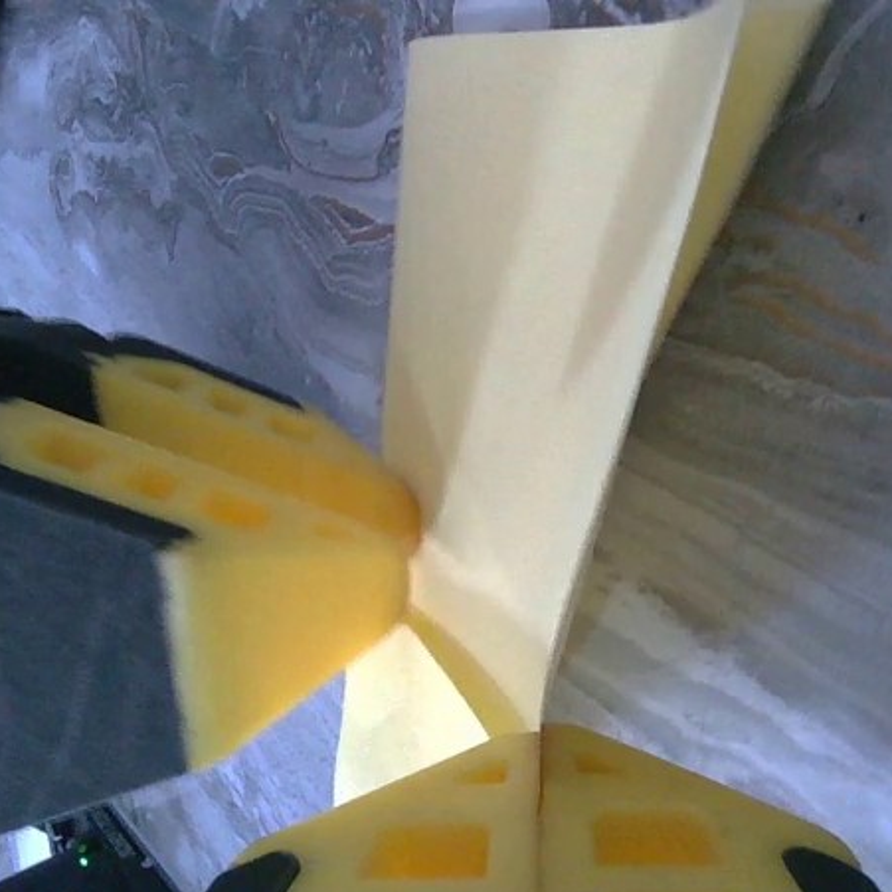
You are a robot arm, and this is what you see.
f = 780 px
[request] Is the paper at (x=562, y=206) within 1 inch of the gripper's line of approach? Reply YES or NO.
[reply] NO.
[request] how far forward must the claw go to be level with the paper at (x=562, y=206)
[reply] It's 1.9 inches.
